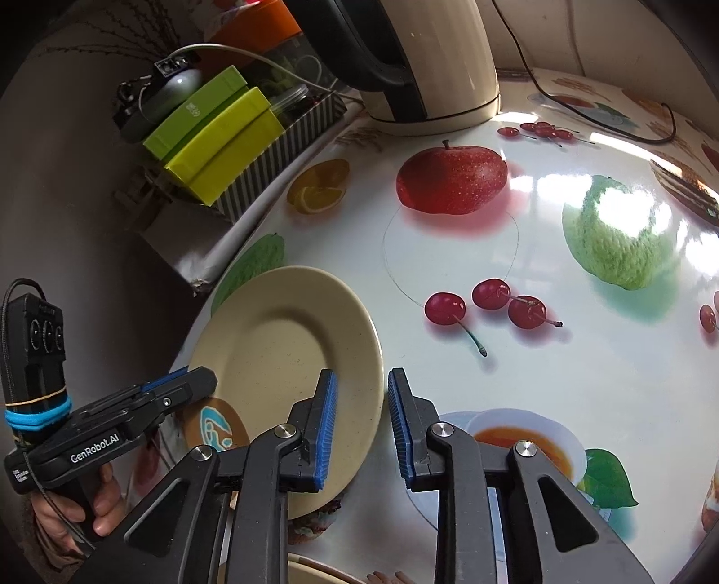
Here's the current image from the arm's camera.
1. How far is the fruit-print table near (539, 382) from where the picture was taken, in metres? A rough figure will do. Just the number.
0.10
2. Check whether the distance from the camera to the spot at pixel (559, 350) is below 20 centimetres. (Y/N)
Y
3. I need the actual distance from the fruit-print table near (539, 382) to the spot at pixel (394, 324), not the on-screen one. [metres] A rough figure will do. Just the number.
0.08
